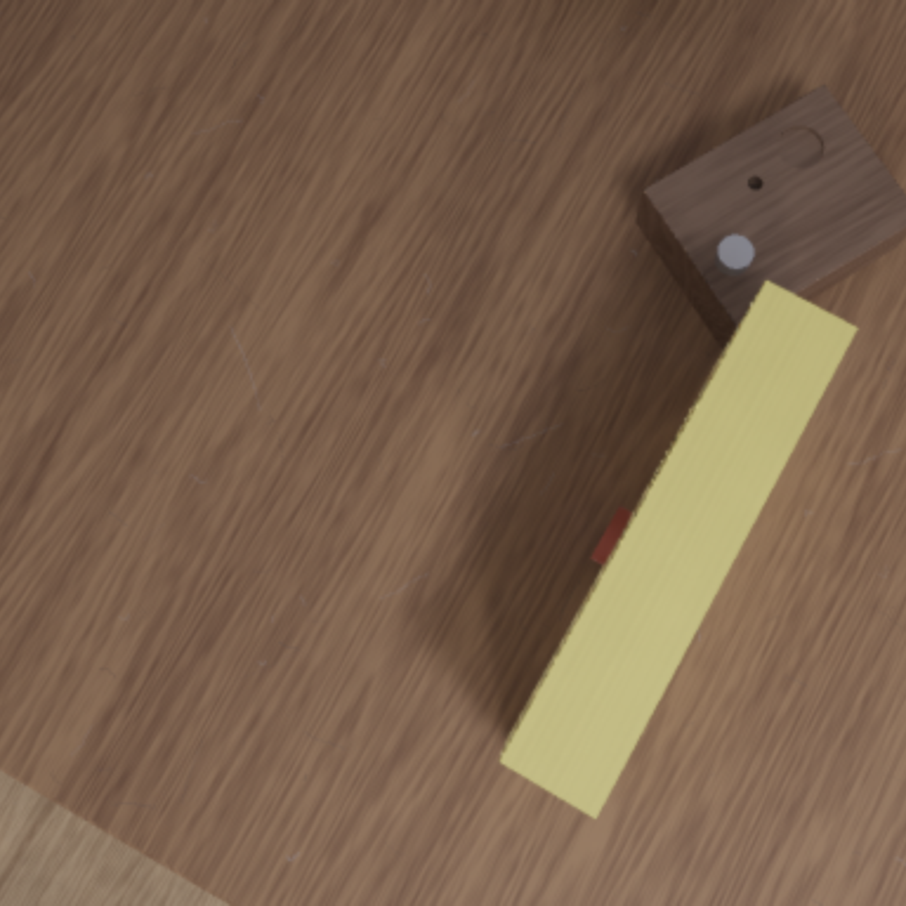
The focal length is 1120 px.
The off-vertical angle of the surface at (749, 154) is 90 deg.
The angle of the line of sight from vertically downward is 12 deg.
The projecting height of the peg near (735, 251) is 0.9 cm.
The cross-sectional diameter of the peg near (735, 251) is 1.6 cm.
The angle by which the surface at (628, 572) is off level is 0 deg.
